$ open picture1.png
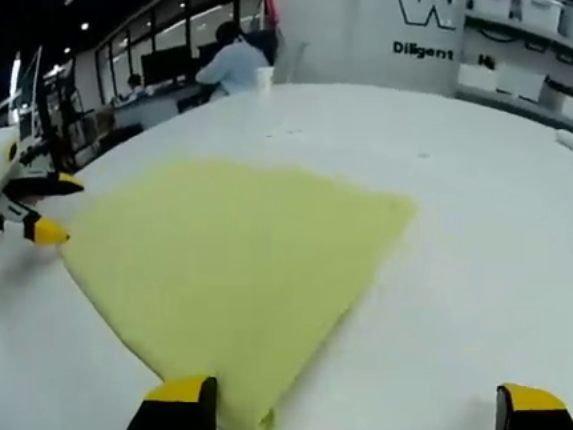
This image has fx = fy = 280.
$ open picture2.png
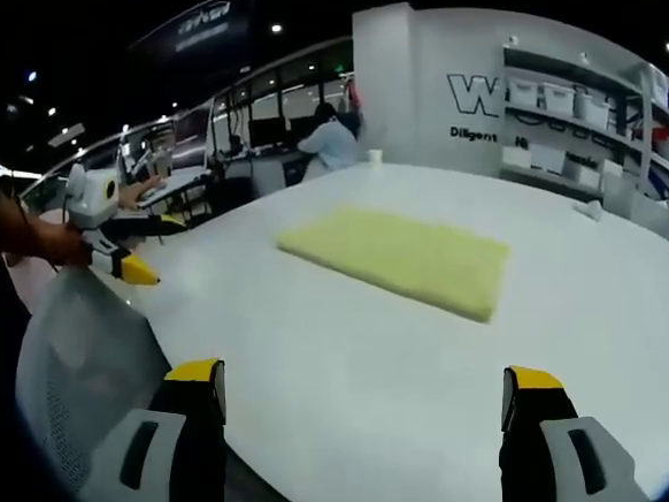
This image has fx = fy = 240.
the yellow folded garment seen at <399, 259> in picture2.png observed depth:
36 centimetres.
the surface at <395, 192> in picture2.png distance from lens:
69 centimetres.
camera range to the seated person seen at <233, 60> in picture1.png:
185 centimetres.
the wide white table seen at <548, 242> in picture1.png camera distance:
17 centimetres.
